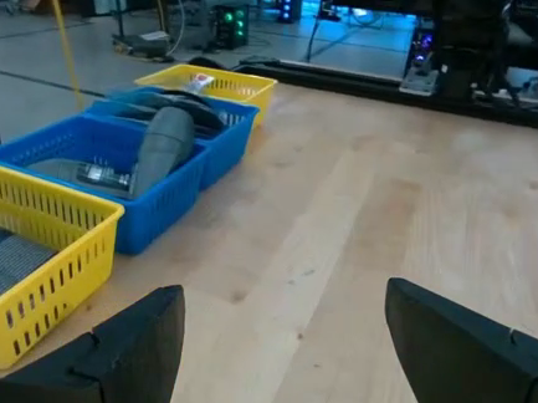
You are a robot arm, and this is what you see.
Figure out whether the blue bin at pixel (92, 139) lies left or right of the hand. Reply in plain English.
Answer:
From the hand's current position, the blue bin at pixel (92, 139) is to the left.
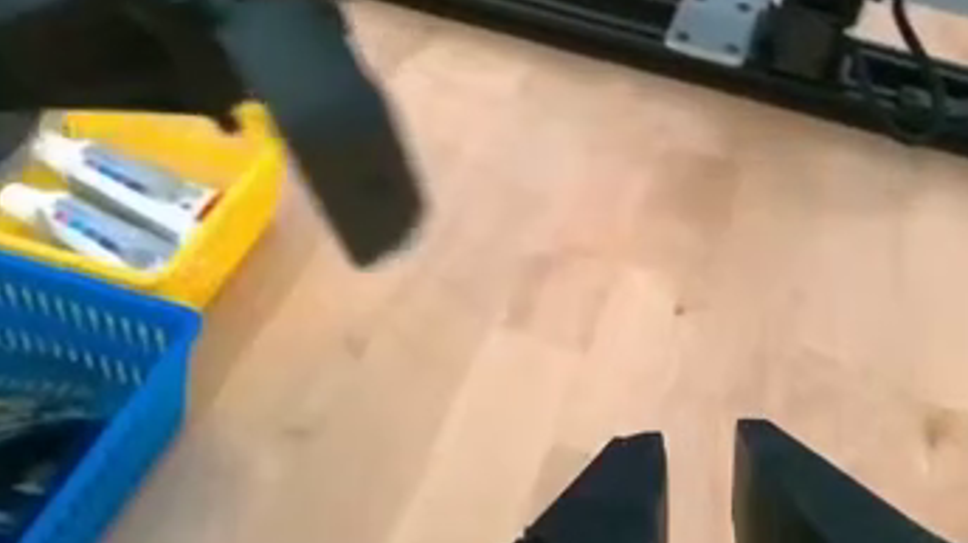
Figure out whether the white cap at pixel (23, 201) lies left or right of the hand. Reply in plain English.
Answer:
From the hand's current position, the white cap at pixel (23, 201) is to the left.
